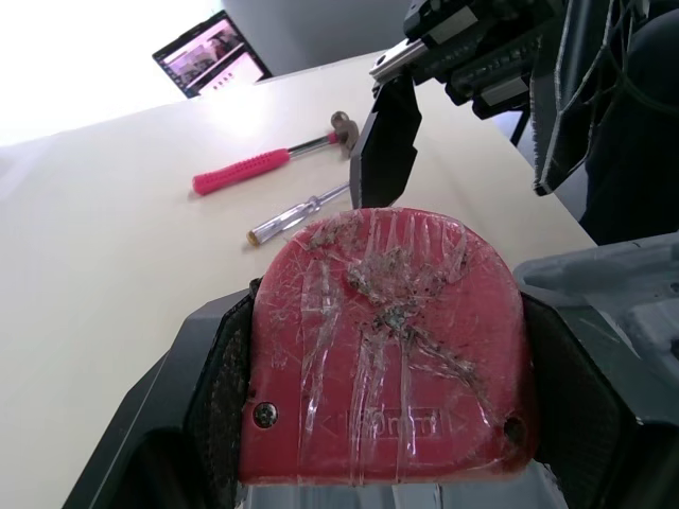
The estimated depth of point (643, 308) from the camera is 8 inches.
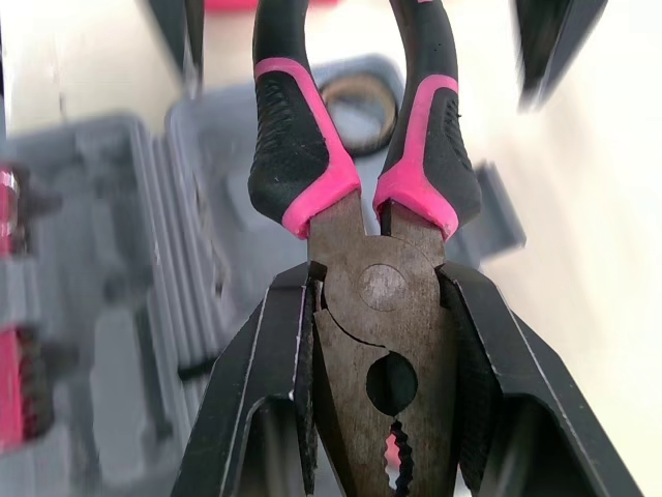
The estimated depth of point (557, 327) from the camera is 7 inches.
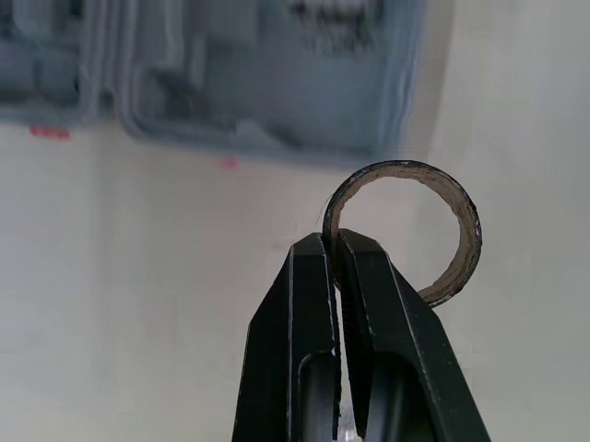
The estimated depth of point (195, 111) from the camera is 6 inches.
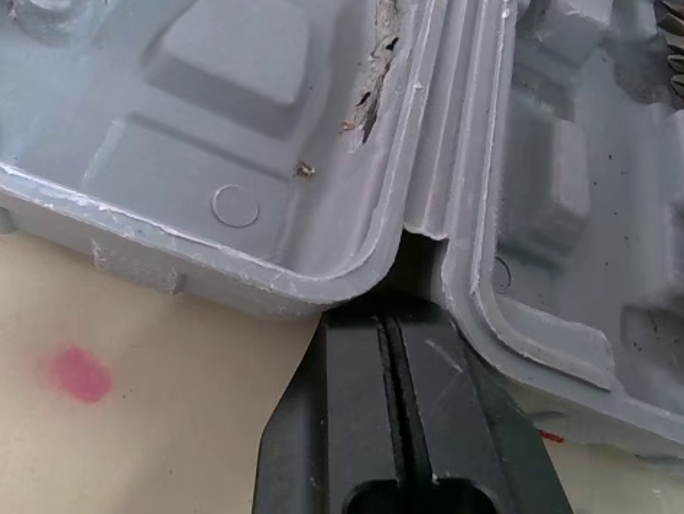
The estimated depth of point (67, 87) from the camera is 4 inches.
